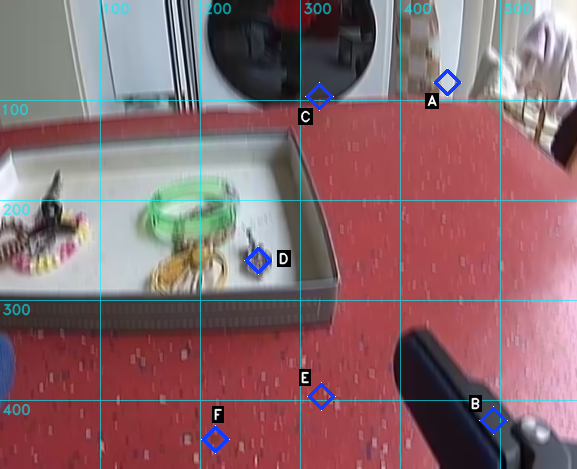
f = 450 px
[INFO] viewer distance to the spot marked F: 21.7 cm
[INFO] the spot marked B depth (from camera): 7.7 cm
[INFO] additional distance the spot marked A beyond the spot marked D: 120.1 cm
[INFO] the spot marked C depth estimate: 135.9 cm
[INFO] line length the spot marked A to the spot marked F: 158.2 cm
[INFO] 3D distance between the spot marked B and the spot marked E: 17.5 cm
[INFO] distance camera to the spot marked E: 24.2 cm
